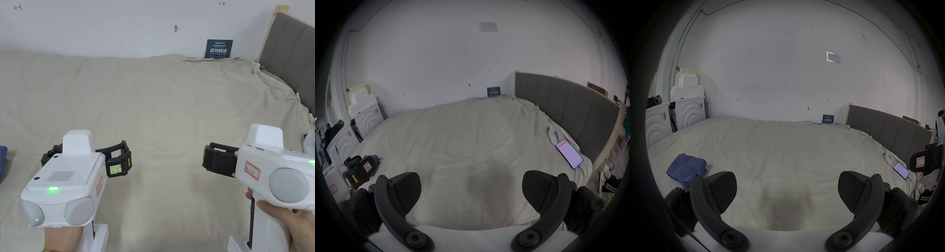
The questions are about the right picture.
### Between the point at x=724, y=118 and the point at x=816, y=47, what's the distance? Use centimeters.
About 160.5cm

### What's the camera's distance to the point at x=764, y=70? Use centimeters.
About 104.3cm

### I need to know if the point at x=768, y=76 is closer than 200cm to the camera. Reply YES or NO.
YES

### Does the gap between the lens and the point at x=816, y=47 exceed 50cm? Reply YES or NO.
YES

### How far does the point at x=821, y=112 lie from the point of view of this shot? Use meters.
About 1.215m

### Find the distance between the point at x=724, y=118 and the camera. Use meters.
About 1.097m

